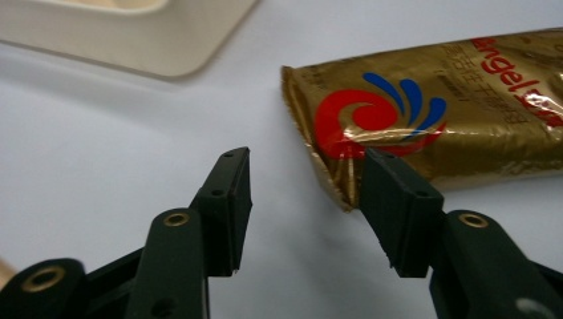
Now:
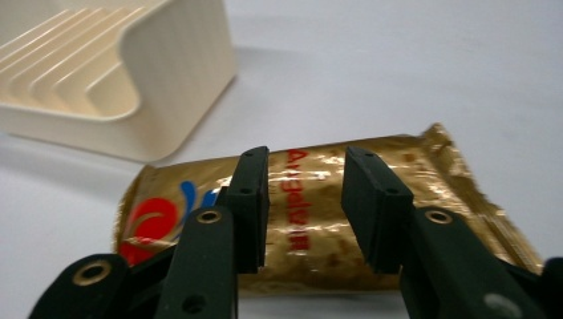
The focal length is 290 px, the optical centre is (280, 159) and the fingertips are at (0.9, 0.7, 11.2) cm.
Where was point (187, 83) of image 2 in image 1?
out of view
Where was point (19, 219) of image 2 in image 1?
[23, 131]
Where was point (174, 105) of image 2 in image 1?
[205, 9]
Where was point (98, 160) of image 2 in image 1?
[111, 74]
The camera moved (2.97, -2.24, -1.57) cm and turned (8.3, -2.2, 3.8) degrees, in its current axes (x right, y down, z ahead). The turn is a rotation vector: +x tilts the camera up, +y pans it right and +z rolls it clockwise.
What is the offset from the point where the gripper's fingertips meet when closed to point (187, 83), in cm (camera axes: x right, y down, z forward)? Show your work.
Same point in image 1: out of view, so can't triangulate
Depth ≈ 20.1 cm
Right of the camera = (x − centre x) × depth ÷ focal length = (187 − 280) × 20.1 ÷ 290 = -6.4 cm
Down from the camera = (y − centre y) × depth ÷ focal length = (83 − 159) × 20.1 ÷ 290 = -5.3 cm
From the fingertips = (right, down, depth) − fingertips = (-6.4, -5.3, 20.1) − (0.9, 0.7, 11.2) = (-7.3, -6.0, 8.9) cm
If I closed now, would that point be between the fingertips? no
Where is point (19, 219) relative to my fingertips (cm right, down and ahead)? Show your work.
Same point in image 1: (23, 131)
Lens distortion: small
Without the rotation = (23, 131) rotated by (-8.3, 2.2, -3.8) degrees = (42, 189)
Shift in y = 189 − 219 = -30 px
Pixels from centre = 189 − 159 = 30 px
Depth = (focal length × move down − pixels from centre × move ahead) ÷ shift = (290 × (-2.24) − 30 × (-1.57)) ÷ (-30) = (-649.6 − (-47.1)) ÷ (-30) = -602.5 ÷ (-30) = 20.1 cm
Right of the camera ≈ -18.3 cm
Down from the camera ≈ 4.3 cm
From the fingertips = (right, down, depth) − fingertips = (-18.3, 4.3, 20.1) − (0.9, 0.7, 11.2) = (-19.2, 3.6, 8.9) cm
If I closed now, would that point be between the fingertips? no
